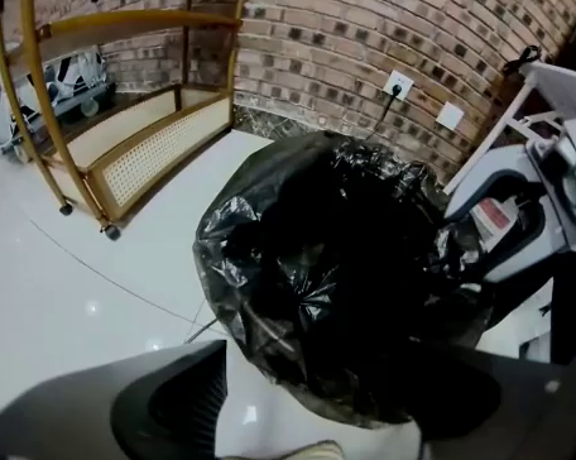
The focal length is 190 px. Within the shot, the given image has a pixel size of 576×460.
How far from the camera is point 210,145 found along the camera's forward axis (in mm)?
731

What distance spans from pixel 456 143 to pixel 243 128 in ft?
3.096

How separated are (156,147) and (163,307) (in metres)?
0.404

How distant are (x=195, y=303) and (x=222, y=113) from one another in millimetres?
706

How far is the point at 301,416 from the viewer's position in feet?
0.825

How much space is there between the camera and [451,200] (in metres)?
0.143

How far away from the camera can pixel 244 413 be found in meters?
0.244

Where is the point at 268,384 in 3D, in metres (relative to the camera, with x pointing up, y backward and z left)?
(-0.278, -0.283, 0.043)

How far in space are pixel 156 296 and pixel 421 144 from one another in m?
1.025

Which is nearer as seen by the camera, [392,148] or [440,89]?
[440,89]

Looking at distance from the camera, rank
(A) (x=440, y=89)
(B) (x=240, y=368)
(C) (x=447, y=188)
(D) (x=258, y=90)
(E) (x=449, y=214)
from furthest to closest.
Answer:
(D) (x=258, y=90)
(C) (x=447, y=188)
(A) (x=440, y=89)
(B) (x=240, y=368)
(E) (x=449, y=214)

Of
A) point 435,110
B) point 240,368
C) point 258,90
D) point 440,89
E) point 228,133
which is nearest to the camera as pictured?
point 240,368

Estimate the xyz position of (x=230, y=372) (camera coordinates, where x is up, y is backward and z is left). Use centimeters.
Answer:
(-25.2, -28.7, 11.0)

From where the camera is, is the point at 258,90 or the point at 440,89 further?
the point at 258,90

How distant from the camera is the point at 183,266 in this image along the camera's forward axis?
406 mm

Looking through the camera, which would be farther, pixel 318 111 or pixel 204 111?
pixel 318 111

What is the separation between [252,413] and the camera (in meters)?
0.246

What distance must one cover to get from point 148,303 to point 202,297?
0.117 metres

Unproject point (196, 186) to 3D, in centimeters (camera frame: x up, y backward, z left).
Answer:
(13.7, -57.2, 28.4)

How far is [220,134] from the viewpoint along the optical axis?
0.775 metres

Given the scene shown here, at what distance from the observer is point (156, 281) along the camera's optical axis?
371mm

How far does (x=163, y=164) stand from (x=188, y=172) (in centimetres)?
10.6

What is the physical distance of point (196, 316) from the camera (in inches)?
13.48
